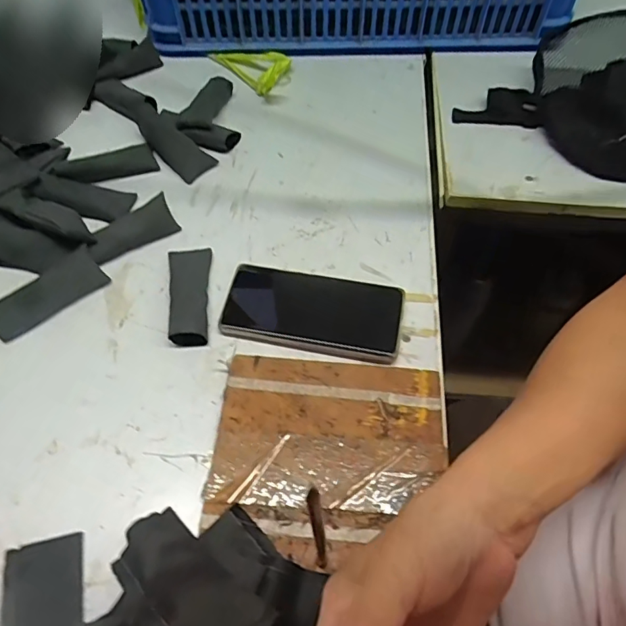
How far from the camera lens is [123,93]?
0.60 m

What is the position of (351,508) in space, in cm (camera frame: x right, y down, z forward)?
(2.8, 14.2, 36.2)

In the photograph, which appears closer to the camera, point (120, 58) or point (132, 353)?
point (132, 353)

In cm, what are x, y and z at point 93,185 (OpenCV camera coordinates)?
(-23.3, -13.5, 52.8)

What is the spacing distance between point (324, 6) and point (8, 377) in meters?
0.56

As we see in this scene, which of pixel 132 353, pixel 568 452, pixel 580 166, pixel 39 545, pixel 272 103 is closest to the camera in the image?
pixel 568 452

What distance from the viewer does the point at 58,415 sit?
0.41 meters

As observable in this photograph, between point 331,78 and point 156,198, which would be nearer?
point 156,198

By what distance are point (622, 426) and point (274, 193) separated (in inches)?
15.49

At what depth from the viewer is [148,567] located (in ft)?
1.07

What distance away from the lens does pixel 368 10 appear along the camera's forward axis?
2.056 feet

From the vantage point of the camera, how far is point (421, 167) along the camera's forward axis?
0.56 m

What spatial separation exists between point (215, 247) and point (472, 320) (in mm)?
611

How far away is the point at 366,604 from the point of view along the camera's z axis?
0.19 meters

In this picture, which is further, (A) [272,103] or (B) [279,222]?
(A) [272,103]

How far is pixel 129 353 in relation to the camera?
0.44 metres

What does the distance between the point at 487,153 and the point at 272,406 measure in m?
0.38

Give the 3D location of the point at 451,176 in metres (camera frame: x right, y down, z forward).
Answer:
(0.152, -0.149, 0.546)

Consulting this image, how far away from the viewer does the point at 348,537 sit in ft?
1.15

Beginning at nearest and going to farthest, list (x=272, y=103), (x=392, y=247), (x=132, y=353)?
(x=132, y=353) < (x=392, y=247) < (x=272, y=103)

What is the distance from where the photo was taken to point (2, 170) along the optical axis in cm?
50.4

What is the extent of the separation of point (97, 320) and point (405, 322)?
0.28m

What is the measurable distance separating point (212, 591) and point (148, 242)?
33.3 cm
